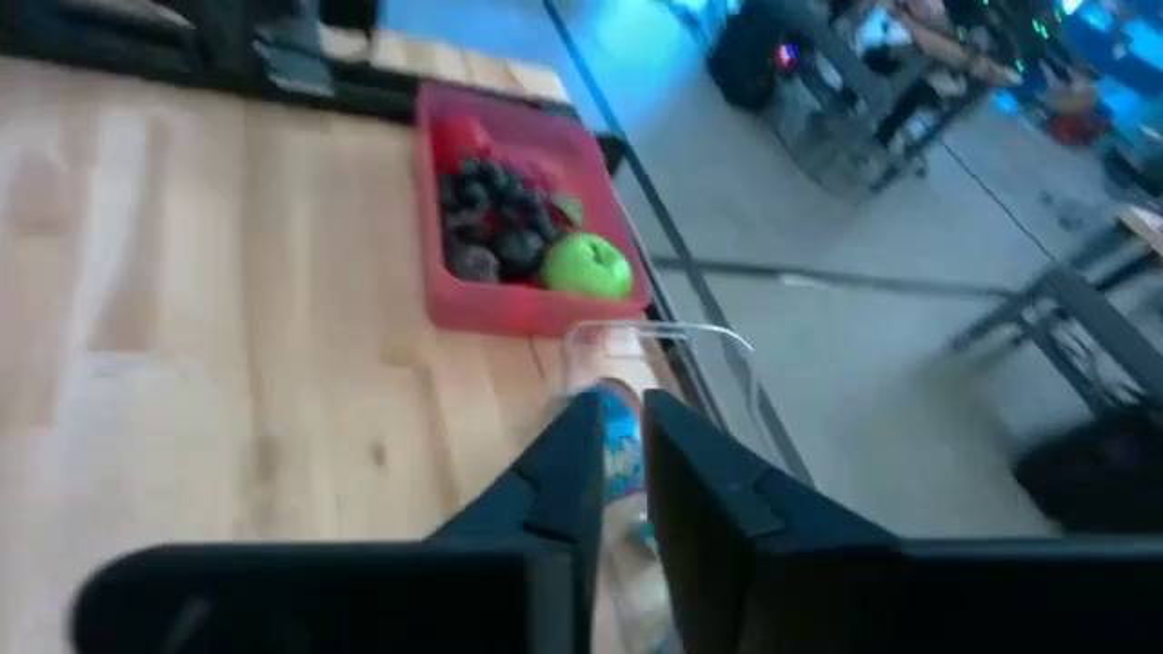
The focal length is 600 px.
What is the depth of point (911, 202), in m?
3.62
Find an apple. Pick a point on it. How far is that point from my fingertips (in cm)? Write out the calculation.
Where the fingertips would meet: at (636, 424), depth ≈ 10.9 cm
Apple: at (587, 266), depth ≈ 49.4 cm
Ahead = object depth − fingertip depth = 49.4 − 10.9 = 38.5 cm
Right of the fingertips ≈ -0.3 cm
Down from the fingertips ≈ -6.6 cm
Straight-line distance = √(ahead² + right² + down²) = √(38.5² + (-0.3)² + (-6.6)²) = 39.1 cm
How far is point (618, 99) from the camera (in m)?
2.89
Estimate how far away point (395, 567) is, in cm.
3.5
